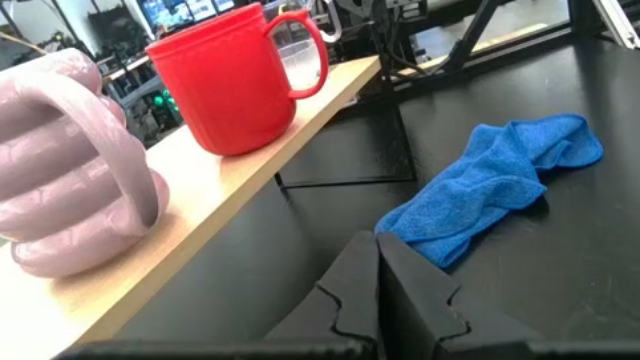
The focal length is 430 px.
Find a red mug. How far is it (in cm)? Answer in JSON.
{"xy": [217, 61], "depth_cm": 27.8}
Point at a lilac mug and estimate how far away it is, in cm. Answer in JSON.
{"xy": [36, 144], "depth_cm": 20.0}
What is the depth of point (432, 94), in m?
0.710
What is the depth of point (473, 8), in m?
1.072
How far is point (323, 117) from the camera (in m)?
0.355
